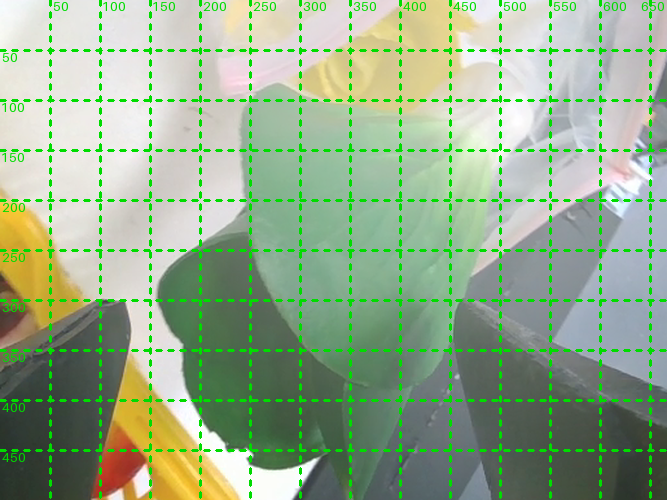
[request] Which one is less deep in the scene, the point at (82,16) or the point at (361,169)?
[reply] the point at (361,169)
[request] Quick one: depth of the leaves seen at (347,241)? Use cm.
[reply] 12 cm
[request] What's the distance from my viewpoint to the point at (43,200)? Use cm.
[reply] 37 cm
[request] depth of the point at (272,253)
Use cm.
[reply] 11 cm
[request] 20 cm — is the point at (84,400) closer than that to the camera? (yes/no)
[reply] yes
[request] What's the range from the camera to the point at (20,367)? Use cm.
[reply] 9 cm
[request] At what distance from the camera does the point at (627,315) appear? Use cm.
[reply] 55 cm
